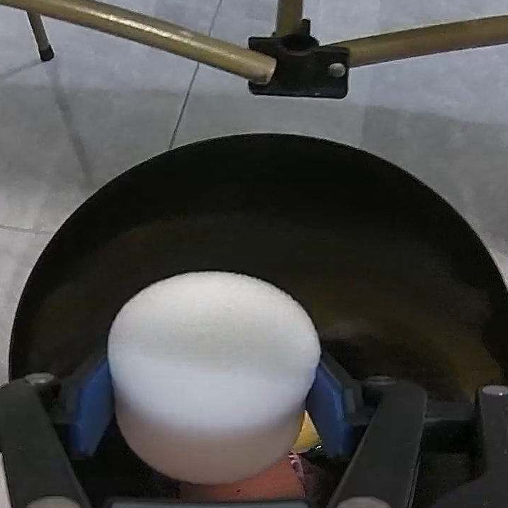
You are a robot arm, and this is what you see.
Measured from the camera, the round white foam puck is 11.2 cm away.
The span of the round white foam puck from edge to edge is 4.6 cm.
